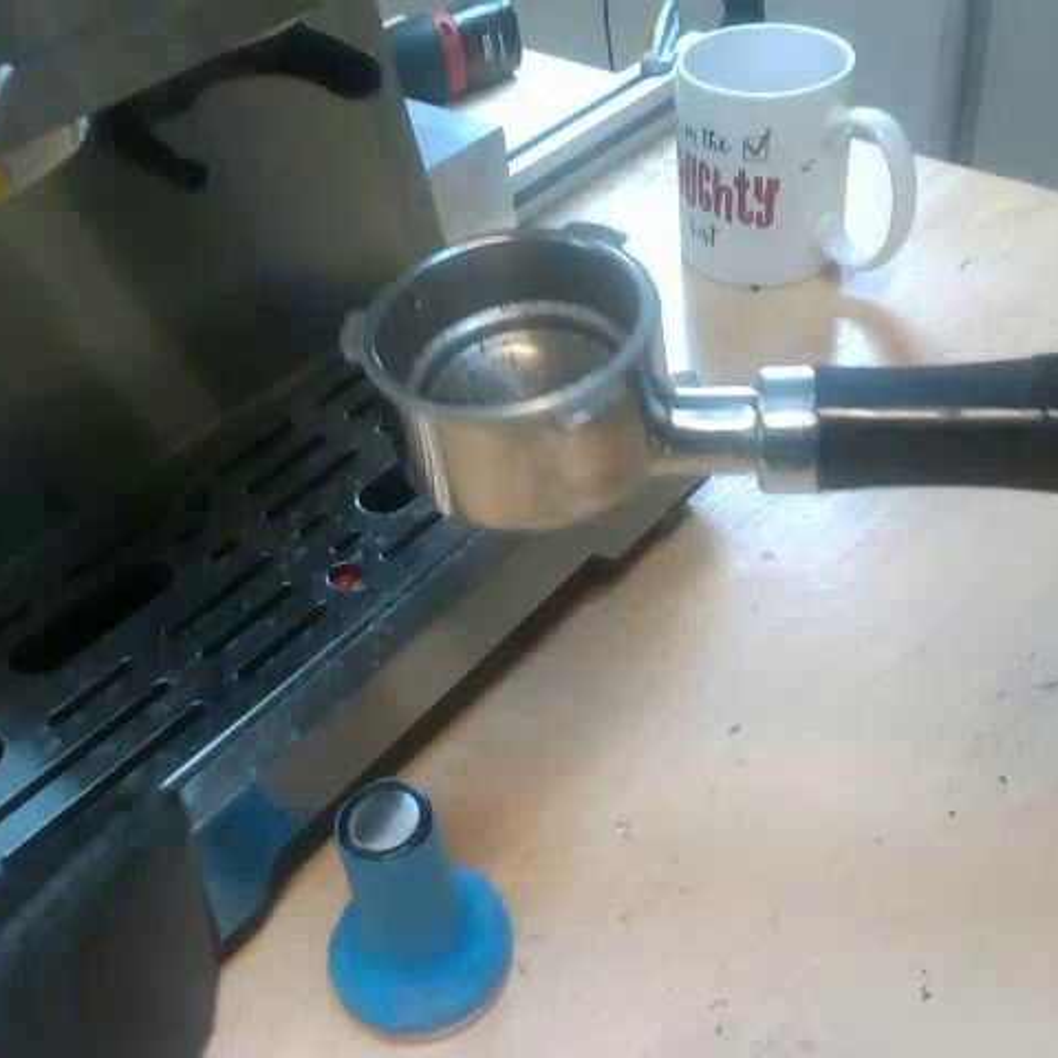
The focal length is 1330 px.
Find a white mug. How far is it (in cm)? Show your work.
Pixel: (768, 122)
Endpoints: (680, 157), (909, 147)
Span in the image = sqrt((909 - 680)**2 + (157 - 147)**2) = 229 px
Real span ~ 10.2 cm
Distance from the camera = focal length * real span / span in the image = 1330 * 10.2 / 229 = 59.2 cm
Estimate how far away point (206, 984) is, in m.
0.121
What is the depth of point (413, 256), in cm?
53.5
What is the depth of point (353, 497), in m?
0.443
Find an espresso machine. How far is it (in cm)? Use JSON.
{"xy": [184, 583], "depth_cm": 41.6}
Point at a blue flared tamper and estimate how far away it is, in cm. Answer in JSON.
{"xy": [419, 946], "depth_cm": 35.0}
